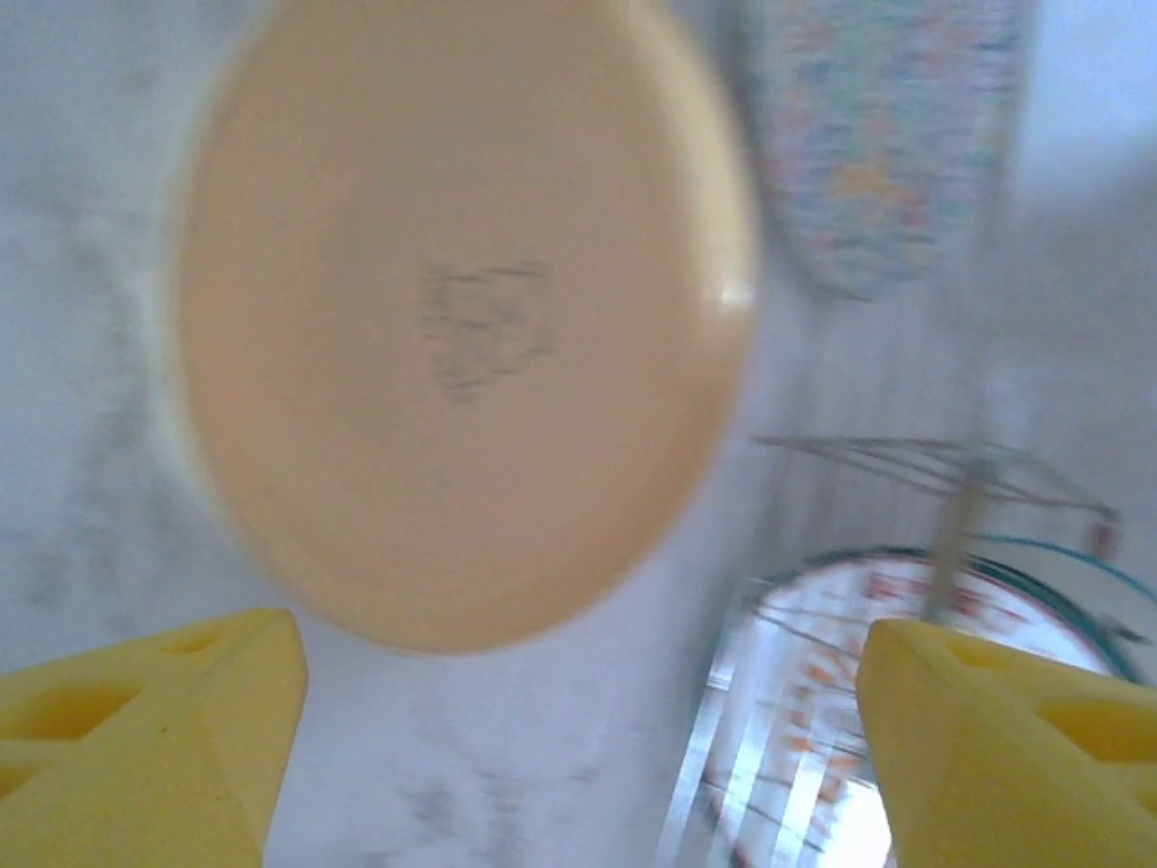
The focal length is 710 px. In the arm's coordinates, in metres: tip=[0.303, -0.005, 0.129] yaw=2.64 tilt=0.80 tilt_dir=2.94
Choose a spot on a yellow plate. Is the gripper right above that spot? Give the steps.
Yellow plate: pixel (467, 245)
Spot straight below the gripper: (249, 443)
Offset right in the picture: about 0.069 m
Offset up in the picture: about 0.046 m
Picture right, in the arm's axes = (cos(yaw), sin(yaw)) = (cos(2.64), sin(2.64)) = (-0.877, 0.481)
Picture up, in the arm's axes = (-sin(yaw), cos(yaw)) = (-0.481, -0.877)
Move = offset right * picture right + offset up * picture up = 0.069 * (-0.877, 0.481) + 0.046 * (-0.481, -0.877) = (-0.083, -0.007) m
New position = tip + move = (0.303, -0.005) + (-0.083, -0.007) = (0.220, -0.012) m
Length of the move = sqrt((-0.083)^2 + (-0.007)^2) = 0.083 m
Lined up (within 0.02 m)? 0.083 >= 0.02, so no
